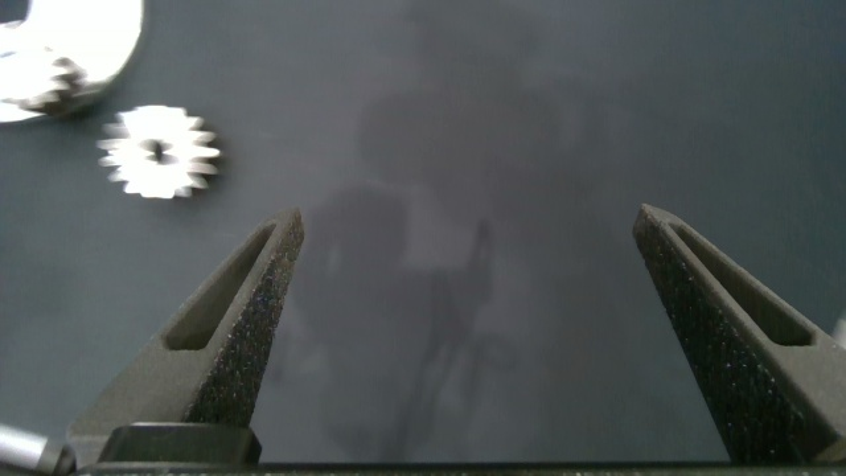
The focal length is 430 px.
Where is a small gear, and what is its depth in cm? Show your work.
Position in the image: (160, 151)
Edge pixels: (158, 106), (158, 197)
Span in pixels = 197 − 106 = 91 px
Actual span ≈ 5.0 cm
Distance = focal length × actual span ÷ span in pixels = 430 × 5.0 ÷ 91 = 23.6 cm
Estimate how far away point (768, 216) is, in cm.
32.9
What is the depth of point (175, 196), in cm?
26.5
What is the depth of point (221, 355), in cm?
7.6
